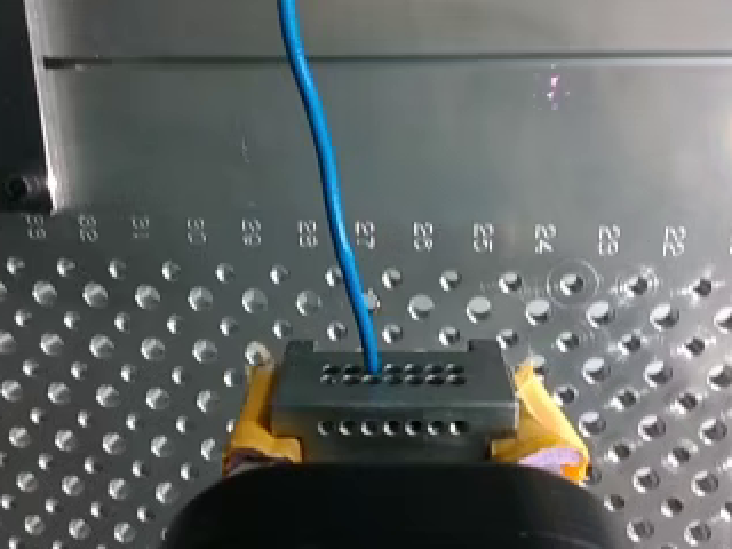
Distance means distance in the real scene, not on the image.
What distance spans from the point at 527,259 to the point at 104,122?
0.15 m

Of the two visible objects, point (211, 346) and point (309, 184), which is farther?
point (211, 346)

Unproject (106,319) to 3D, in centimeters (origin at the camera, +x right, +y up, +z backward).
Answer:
(-9.6, -1.7, -25.8)

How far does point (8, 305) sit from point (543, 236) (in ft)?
0.65

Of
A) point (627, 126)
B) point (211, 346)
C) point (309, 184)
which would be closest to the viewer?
point (627, 126)

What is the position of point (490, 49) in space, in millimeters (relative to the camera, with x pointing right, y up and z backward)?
(38, 69, -213)

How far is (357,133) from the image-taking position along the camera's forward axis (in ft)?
0.74

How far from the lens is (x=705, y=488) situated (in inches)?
9.45

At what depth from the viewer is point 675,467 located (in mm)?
239

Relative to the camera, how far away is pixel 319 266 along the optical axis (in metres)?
0.24

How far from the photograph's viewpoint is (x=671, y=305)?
0.737ft

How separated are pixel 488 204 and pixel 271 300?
83 millimetres

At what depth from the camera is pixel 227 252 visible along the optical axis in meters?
0.24

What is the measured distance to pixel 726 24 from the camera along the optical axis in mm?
201

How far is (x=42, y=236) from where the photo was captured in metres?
0.25

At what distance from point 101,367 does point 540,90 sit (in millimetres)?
186

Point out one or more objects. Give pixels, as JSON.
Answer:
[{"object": "blue cable", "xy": [330, 172]}]

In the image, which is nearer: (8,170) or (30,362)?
(8,170)
